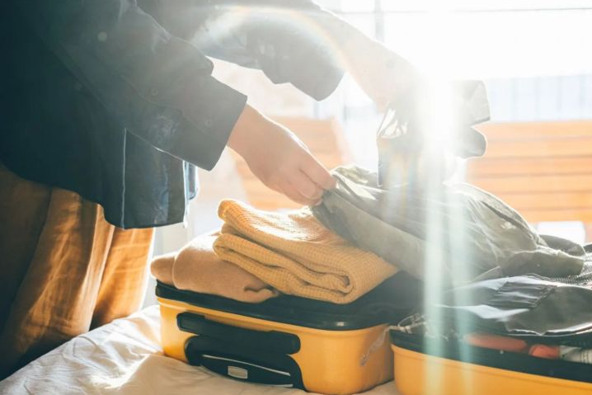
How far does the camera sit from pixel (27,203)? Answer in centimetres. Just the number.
201
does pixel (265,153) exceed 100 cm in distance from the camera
yes
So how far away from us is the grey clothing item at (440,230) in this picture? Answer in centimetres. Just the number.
191
